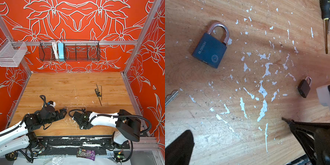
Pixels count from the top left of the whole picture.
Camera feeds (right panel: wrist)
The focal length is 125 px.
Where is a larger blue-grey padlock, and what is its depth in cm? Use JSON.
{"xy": [209, 50], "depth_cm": 17.3}
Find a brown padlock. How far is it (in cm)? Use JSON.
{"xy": [304, 87], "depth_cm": 30.1}
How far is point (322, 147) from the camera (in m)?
0.086
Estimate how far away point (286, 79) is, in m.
0.281
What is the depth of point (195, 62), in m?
0.176
